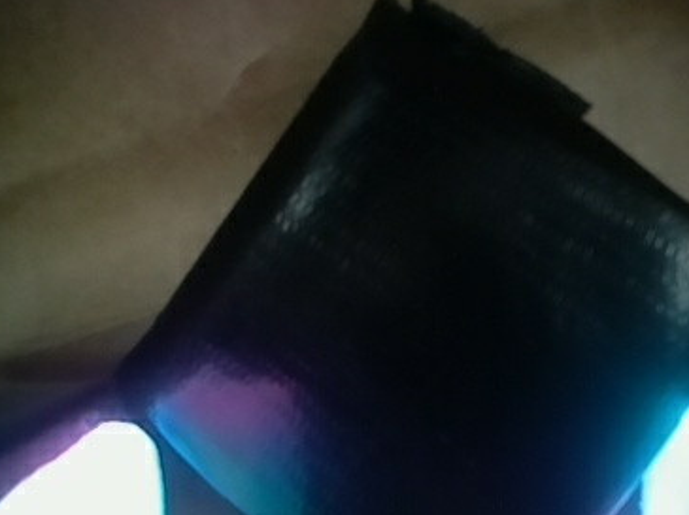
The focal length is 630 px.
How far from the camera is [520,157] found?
76mm

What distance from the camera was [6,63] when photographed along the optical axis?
84mm

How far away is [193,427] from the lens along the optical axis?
0.083 meters

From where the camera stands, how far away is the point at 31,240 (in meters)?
0.088

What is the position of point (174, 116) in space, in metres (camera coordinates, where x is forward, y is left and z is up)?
(0.084, 0.023, 0.019)

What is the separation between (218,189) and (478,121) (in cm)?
3.6

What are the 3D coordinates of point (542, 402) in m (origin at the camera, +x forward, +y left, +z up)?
(0.078, -0.025, -0.018)

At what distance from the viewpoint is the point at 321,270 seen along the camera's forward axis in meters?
0.079

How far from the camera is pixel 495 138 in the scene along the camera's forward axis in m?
0.076

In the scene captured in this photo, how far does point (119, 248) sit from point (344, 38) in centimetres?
4.2

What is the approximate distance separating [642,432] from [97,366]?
7.3 cm

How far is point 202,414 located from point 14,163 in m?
0.044

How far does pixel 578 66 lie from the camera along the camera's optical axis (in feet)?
0.259

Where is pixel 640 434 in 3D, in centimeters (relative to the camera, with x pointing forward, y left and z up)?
(7.7, -3.7, -2.2)

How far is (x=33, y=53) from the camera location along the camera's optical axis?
0.084 m

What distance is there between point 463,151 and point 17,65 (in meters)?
0.062

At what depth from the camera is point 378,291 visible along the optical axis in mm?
79
